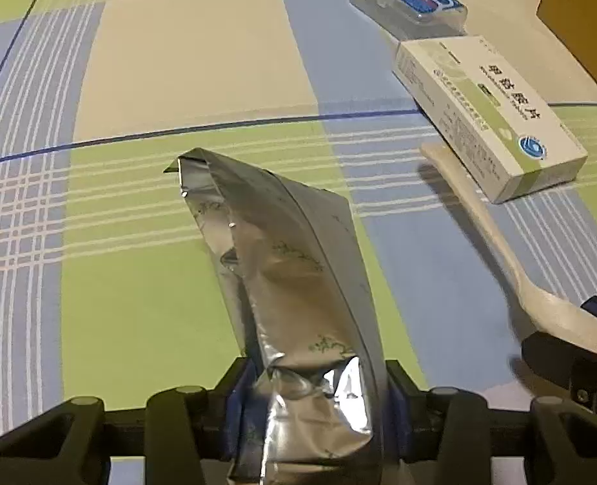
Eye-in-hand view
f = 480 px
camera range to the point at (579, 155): 24.8 centimetres
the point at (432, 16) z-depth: 30.6 centimetres
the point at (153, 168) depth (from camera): 24.4 centimetres
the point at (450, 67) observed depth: 27.6 centimetres
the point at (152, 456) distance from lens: 7.3 centimetres
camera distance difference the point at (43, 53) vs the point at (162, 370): 11.1 centimetres
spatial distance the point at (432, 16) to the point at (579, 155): 14.3 centimetres
